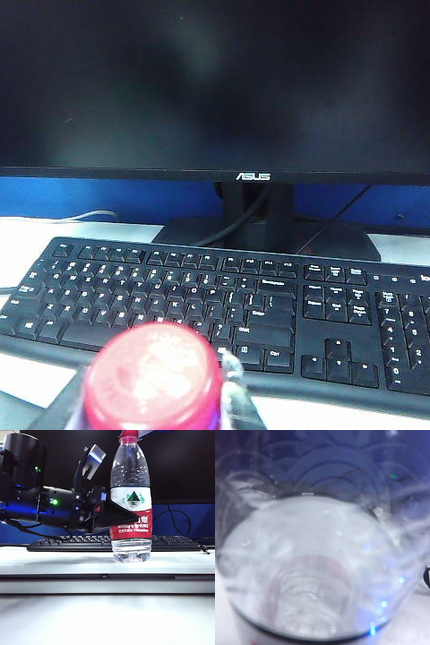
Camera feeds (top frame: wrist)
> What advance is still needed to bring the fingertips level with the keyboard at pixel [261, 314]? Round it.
21 cm.
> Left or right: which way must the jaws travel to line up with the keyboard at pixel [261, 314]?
Right.
